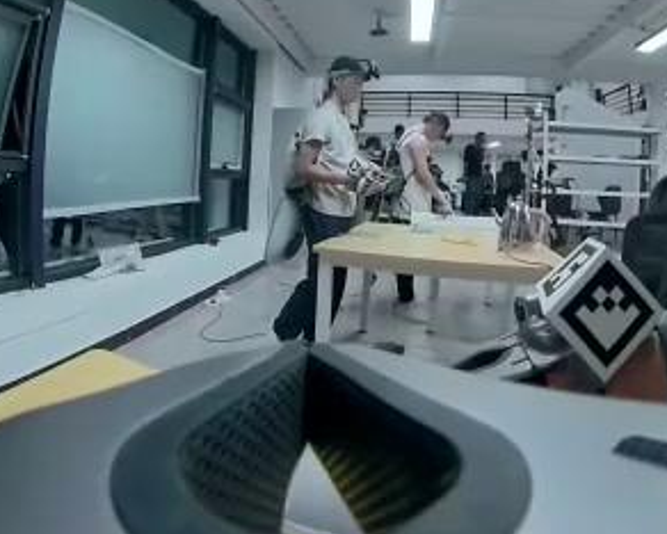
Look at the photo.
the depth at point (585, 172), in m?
4.279 meters

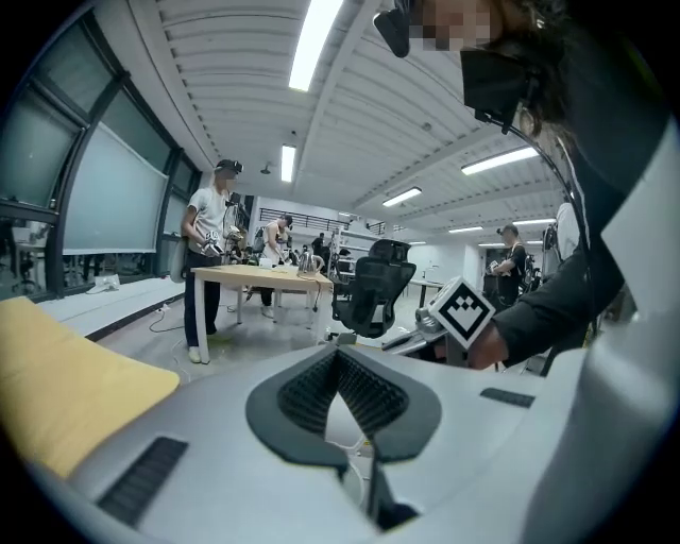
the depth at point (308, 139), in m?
2.029 meters

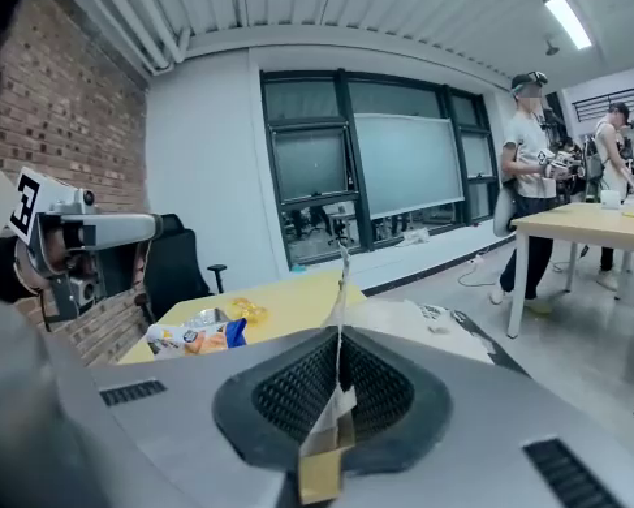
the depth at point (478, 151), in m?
2.286 meters

